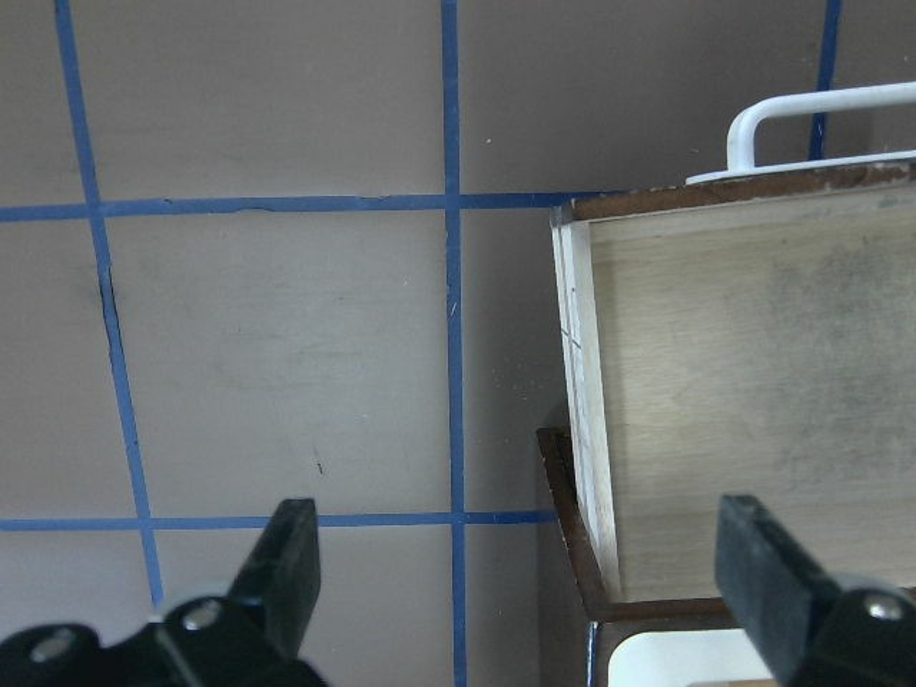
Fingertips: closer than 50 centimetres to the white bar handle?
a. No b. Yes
b
